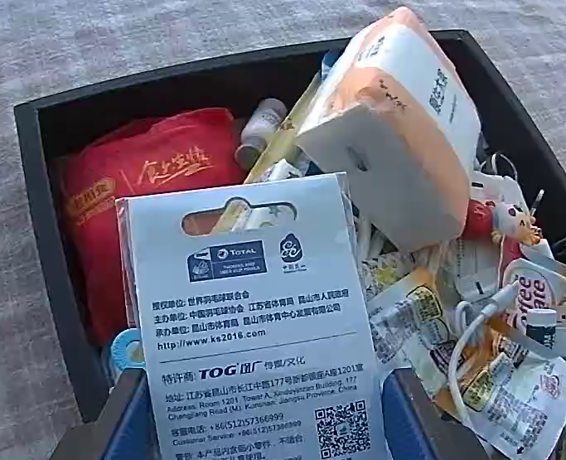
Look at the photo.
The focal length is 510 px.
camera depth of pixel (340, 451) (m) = 0.11
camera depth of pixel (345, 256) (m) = 0.12
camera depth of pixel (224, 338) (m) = 0.11
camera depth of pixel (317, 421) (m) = 0.11
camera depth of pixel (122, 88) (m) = 0.26
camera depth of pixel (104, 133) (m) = 0.27
